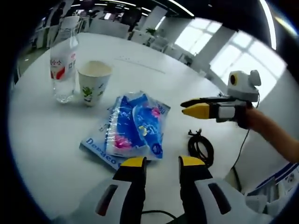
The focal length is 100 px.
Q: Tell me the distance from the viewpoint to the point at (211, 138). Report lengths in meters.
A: About 0.339 meters.
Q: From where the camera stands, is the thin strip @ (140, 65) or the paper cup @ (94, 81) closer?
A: The paper cup.
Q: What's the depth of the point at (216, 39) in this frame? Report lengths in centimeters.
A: About 191.1 centimeters.
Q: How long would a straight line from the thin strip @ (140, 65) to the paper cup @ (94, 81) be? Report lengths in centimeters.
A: About 35.5 centimeters.
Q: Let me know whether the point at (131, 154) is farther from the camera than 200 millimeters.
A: No.
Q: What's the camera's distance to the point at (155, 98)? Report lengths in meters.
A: About 0.313 meters.
